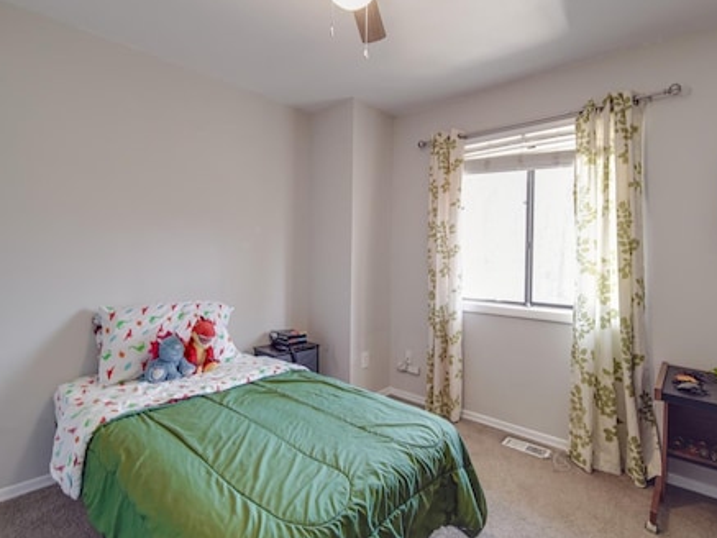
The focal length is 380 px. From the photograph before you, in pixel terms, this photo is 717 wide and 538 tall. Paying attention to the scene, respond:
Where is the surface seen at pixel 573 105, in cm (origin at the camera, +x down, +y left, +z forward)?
(-106, -141, 232)

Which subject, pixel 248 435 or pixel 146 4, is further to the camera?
pixel 146 4

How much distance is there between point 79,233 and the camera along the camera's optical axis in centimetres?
233

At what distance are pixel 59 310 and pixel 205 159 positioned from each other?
1258 mm

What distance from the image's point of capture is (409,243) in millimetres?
3289

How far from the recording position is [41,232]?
221cm

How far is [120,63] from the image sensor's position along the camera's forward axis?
2417 millimetres

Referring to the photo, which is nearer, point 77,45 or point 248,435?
point 248,435

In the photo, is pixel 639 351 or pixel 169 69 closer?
pixel 639 351

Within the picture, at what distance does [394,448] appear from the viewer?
1.46 metres

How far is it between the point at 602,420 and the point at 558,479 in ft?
1.43

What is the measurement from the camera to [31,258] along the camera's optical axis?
2.18 metres

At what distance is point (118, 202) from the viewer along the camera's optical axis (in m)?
2.45

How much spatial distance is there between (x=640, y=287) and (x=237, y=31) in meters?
2.72

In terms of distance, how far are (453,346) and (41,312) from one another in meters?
2.55

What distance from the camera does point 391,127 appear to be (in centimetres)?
338

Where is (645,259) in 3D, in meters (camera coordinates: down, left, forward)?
(-0.05, -1.69, 2.06)

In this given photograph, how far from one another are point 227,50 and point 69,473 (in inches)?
91.0

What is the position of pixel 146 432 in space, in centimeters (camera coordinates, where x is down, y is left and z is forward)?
(66, 84, 165)

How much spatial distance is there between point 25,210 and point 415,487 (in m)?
2.35

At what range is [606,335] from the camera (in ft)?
7.00

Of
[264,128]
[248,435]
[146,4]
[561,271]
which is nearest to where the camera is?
[248,435]

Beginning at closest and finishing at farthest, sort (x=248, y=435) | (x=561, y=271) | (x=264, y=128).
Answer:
(x=248, y=435)
(x=561, y=271)
(x=264, y=128)
